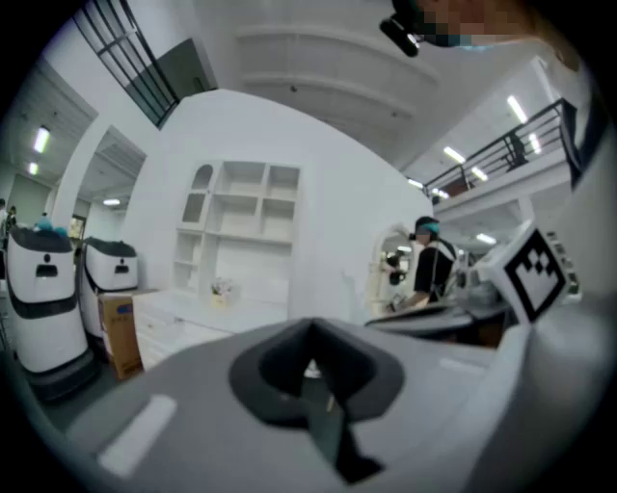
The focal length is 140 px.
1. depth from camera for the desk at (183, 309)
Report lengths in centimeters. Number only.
65
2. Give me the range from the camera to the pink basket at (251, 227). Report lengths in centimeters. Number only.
Pink basket not found
